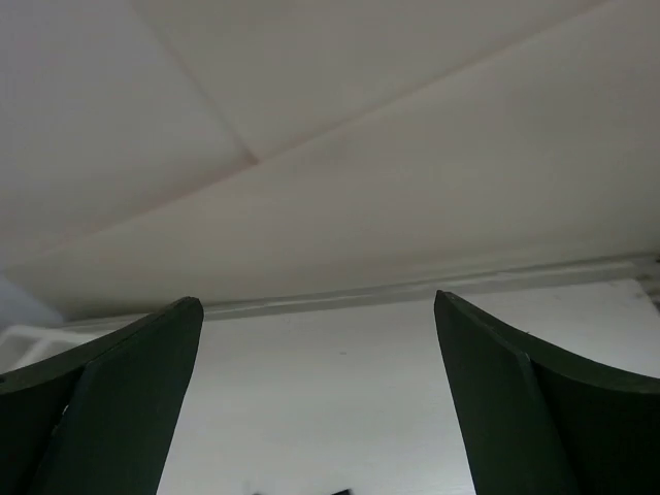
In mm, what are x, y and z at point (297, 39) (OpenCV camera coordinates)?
(-35, -217, 416)

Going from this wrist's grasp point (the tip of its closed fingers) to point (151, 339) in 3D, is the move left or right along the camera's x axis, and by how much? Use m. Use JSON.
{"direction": "left", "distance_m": 0.043}

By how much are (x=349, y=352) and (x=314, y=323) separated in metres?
0.081

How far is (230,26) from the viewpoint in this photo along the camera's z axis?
0.410 metres

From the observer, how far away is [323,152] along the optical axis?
0.506 meters

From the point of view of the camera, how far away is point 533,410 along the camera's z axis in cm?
7.8

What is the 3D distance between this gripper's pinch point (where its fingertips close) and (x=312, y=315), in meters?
0.506

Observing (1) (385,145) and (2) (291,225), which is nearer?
(1) (385,145)

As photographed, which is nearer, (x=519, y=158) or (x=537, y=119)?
(x=537, y=119)

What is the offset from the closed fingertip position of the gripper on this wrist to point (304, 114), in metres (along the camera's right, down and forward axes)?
(-0.026, -0.177, 0.324)

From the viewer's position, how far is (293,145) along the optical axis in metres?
0.502

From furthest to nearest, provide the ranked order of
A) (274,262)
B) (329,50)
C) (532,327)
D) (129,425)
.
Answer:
(274,262) → (532,327) → (329,50) → (129,425)

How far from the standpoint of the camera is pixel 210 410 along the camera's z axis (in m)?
0.558

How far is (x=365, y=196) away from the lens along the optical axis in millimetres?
553

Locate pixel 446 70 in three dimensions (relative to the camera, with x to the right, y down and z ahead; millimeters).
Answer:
(122, -193, 434)

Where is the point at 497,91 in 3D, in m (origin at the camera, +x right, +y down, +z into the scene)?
(0.184, -0.177, 0.449)

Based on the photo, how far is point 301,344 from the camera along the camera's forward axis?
1.999ft

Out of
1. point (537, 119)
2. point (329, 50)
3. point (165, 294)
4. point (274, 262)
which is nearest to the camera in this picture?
point (329, 50)

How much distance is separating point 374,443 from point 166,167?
43.9cm

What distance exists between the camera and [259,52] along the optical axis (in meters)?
0.427

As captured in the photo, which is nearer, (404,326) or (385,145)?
(385,145)

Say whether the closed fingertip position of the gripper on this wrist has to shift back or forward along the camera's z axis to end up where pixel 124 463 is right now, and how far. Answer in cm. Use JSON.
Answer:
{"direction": "back", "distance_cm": 5.6}

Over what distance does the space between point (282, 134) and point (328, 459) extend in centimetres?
39.0

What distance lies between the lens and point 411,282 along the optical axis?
0.656 m

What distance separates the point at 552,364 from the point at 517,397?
0.035 feet

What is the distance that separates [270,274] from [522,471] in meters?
0.607

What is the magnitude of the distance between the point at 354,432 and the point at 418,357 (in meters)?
0.131
